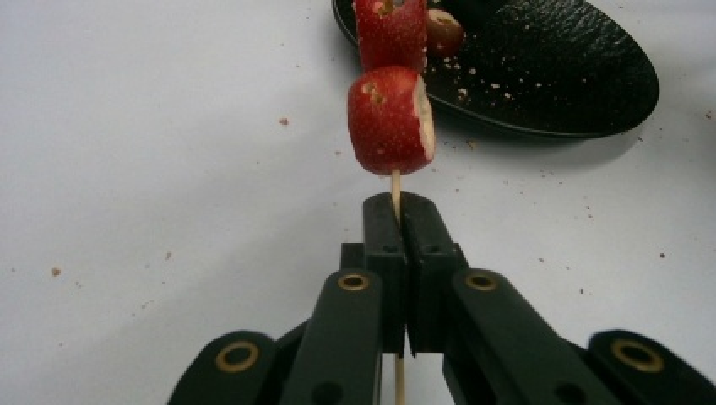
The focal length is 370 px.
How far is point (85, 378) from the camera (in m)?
0.106
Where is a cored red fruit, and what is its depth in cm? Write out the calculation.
Pixel: (390, 130)
Endpoints: (383, 69), (396, 169)
Size in the image = √((396 - 383)² + (169 - 69)²) = 101 px
Physical size ≈ 2.3 cm
Distance = focal length × physical size / size in the image = 370 × 2.3 / 101 = 8.4 cm
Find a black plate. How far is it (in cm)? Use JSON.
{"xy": [547, 76], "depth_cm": 22.9}
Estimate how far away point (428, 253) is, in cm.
7.6
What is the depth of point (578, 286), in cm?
15.1
